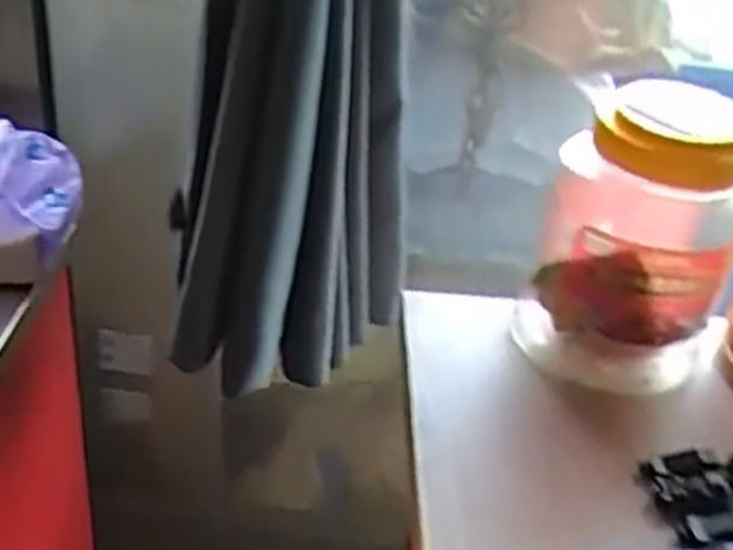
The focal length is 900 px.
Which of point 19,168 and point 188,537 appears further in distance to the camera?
point 188,537

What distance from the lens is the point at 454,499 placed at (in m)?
0.463

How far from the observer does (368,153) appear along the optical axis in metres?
0.669

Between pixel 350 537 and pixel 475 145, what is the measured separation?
54.2 cm

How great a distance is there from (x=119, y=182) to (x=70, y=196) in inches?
7.74

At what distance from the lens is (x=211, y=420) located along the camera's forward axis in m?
1.253

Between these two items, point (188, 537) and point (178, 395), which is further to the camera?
point (188, 537)

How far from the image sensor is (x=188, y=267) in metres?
0.635

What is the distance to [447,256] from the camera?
51.19 inches

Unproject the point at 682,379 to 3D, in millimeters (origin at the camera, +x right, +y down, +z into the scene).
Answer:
(197, 65, 567)

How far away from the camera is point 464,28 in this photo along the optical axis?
103.4cm

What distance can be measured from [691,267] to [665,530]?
142 mm

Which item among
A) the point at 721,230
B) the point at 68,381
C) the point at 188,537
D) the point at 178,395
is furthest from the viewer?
the point at 188,537

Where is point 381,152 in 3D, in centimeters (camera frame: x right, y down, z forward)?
(1.1, -9.3, 68.0)

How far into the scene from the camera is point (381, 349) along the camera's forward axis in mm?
1267

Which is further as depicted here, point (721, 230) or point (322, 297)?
point (322, 297)

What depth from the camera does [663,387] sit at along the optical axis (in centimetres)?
56.1

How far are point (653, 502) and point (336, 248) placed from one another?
11.89 inches

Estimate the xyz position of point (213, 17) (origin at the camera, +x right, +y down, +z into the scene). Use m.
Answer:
(-0.106, -0.179, 0.624)

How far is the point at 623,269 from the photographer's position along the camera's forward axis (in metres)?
0.506

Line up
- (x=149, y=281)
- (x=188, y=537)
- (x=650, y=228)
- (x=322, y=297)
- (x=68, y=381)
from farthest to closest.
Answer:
1. (x=188, y=537)
2. (x=149, y=281)
3. (x=68, y=381)
4. (x=322, y=297)
5. (x=650, y=228)

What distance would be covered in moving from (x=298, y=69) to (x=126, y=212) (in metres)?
0.429

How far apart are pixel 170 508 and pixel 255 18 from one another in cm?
96.5
